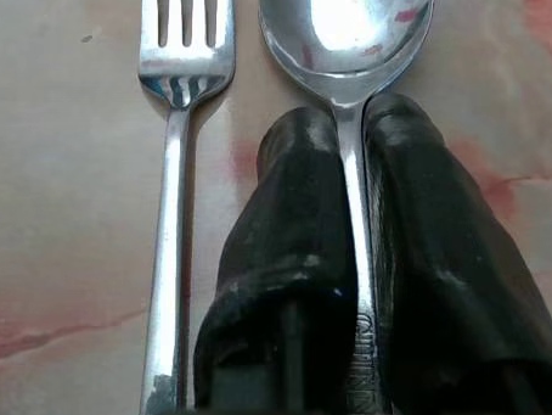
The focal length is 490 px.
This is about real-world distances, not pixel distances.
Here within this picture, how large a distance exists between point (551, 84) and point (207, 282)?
97 mm

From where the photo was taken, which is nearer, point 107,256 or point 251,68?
point 107,256

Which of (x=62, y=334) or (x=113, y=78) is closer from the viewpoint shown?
(x=62, y=334)

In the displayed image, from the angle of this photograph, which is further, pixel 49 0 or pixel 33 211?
pixel 49 0

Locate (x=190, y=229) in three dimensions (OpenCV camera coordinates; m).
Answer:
(-0.017, 0.004, 0.095)

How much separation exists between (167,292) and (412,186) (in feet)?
0.15

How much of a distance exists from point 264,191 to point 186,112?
0.03 meters

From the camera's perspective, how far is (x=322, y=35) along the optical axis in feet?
0.38

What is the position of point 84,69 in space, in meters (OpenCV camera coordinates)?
(-0.045, -0.032, 0.111)

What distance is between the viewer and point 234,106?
10.9 cm

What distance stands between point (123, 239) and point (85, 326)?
0.02 m

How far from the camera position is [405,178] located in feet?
0.25

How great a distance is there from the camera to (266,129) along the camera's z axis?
0.11 meters

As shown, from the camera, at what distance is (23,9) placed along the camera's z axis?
120mm

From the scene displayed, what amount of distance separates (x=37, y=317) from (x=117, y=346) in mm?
16

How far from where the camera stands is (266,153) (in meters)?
0.10

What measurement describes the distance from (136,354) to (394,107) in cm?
7.0

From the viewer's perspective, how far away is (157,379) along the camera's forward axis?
0.08 meters

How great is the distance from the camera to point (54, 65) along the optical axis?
0.366 feet

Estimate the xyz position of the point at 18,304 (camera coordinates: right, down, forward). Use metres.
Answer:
(-0.047, 0.018, 0.088)

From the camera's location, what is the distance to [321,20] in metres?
0.12
